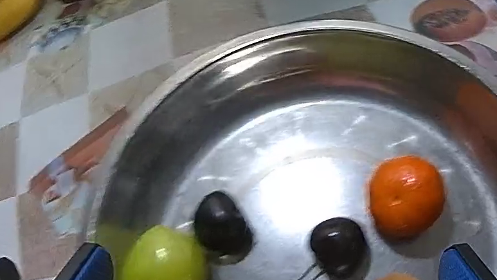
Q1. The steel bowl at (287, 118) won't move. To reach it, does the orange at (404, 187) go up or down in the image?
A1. up

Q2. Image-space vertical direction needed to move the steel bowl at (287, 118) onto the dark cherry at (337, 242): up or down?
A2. down

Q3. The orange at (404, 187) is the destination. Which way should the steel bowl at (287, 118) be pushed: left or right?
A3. right

